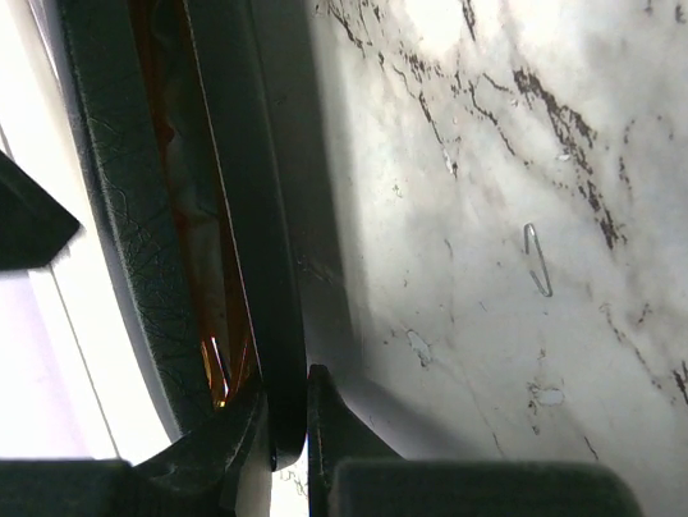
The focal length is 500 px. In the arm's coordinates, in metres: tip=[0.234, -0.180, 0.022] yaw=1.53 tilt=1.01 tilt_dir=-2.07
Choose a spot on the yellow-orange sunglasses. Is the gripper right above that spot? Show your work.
Yellow-orange sunglasses: pixel (214, 337)
Going straight down, the gripper lands at: (317, 367)
Error right in the picture ≈ -0.018 m
Error up in the picture ≈ 0.010 m
Picture right, in the arm's axes = (cos(yaw), sin(yaw)) = (cos(1.53), sin(1.53)) = (0.041, 0.999)
Picture up, in the arm's axes = (-sin(yaw), cos(yaw)) = (-0.999, 0.041)
Move = error right × picture right + error up × picture up = -0.018 × (0.041, 0.999) + 0.010 × (-0.999, 0.041) = (-0.011, -0.018) m
New position = tip + move = (0.234, -0.180) + (-0.011, -0.018) = (0.223, -0.198) m
Length of the move = √((-0.011)² + (-0.018)²) = 0.021 m
Lined up (within 0.02 m)? 0.021 ≥ 0.02, so no
